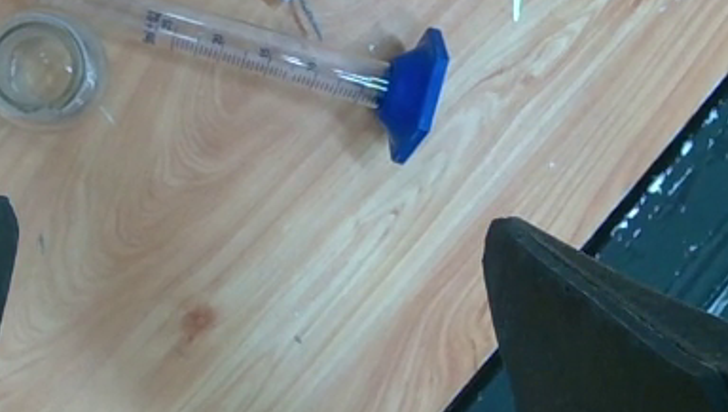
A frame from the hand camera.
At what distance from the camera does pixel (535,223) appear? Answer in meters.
0.399 m
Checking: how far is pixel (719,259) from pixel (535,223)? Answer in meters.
0.097 m
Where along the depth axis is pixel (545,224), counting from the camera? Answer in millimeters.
400 mm
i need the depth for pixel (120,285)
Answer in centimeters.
34.7 cm
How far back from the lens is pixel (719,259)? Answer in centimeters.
42.7 cm
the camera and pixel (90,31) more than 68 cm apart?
no
